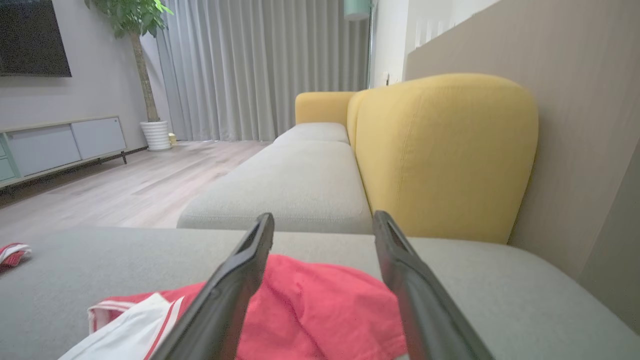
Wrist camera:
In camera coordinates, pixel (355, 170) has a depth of 106.4 centimeters.
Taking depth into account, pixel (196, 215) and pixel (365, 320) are 58.4 centimeters apart.
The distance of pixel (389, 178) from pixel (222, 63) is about 382.7 centimeters.
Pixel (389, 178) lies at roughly 59.0 centimeters from the camera.
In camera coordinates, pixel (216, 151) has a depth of 313.4 centimeters.
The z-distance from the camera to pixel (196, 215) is 67.9 centimeters.
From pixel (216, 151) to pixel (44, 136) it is 157.0 centimeters.
